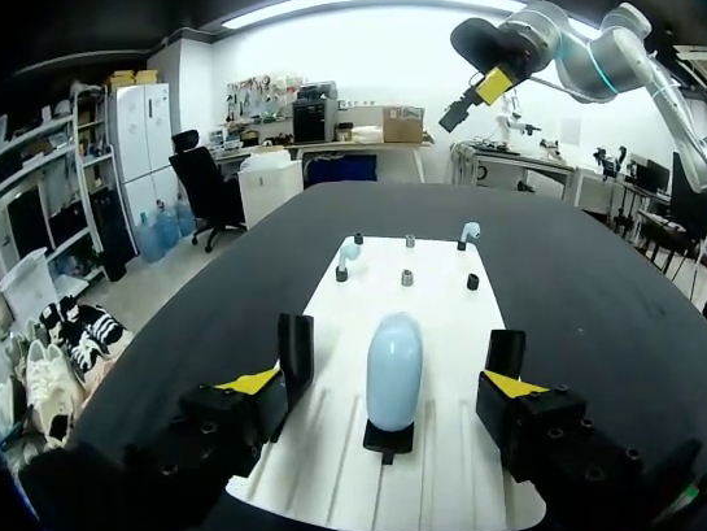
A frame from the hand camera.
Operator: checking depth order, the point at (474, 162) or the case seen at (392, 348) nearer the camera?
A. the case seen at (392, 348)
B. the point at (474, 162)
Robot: A
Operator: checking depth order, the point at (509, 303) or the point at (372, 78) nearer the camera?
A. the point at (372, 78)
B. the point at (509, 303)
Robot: B
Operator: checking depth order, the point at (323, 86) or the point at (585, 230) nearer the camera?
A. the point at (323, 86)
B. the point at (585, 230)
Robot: B
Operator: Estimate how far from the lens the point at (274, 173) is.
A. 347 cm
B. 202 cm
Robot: B
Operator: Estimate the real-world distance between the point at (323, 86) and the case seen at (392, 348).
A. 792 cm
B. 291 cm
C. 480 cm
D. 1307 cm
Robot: B
